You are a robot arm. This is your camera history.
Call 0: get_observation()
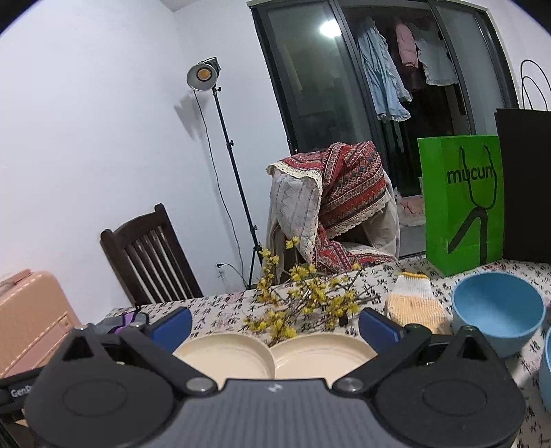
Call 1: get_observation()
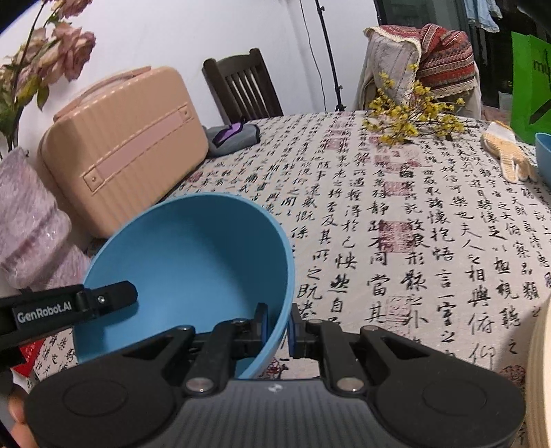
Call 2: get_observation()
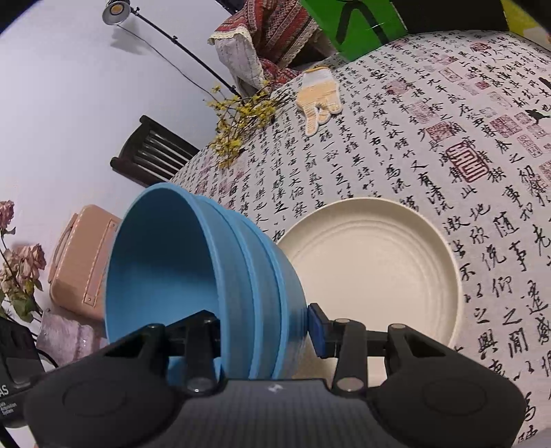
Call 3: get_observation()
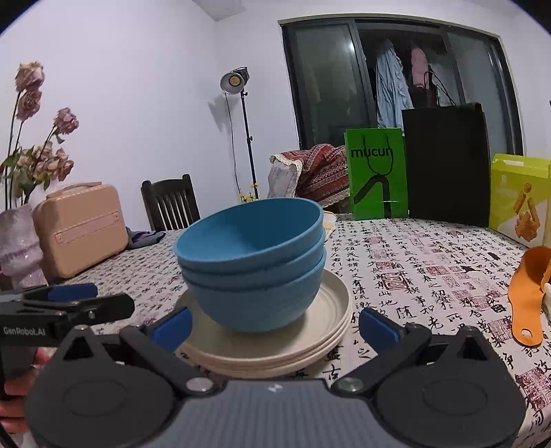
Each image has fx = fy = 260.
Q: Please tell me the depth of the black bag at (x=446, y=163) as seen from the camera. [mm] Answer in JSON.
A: {"answer_mm": 569}
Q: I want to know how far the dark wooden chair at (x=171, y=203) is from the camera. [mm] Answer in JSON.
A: {"answer_mm": 1288}
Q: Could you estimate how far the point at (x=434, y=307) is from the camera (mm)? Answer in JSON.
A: {"answer_mm": 274}
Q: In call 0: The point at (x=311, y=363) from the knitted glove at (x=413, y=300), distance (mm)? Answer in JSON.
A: {"answer_mm": 209}
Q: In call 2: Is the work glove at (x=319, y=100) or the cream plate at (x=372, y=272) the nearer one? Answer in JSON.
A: {"answer": "cream plate"}
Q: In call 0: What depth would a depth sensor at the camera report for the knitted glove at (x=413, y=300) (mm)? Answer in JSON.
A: {"answer_mm": 394}
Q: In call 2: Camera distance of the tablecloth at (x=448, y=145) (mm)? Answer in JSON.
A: {"answer_mm": 239}
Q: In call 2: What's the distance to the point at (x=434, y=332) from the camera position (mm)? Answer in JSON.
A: {"answer_mm": 169}
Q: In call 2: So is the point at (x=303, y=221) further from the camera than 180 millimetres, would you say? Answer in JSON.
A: {"answer": true}
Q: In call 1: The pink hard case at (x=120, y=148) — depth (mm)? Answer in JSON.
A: {"answer_mm": 341}
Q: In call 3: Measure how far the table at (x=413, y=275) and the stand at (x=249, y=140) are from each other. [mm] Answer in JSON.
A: {"answer_mm": 1844}
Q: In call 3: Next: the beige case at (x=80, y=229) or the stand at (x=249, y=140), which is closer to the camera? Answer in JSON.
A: {"answer": "beige case"}
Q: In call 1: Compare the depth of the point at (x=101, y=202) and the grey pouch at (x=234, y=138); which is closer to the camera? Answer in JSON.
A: {"answer": "point at (x=101, y=202)"}
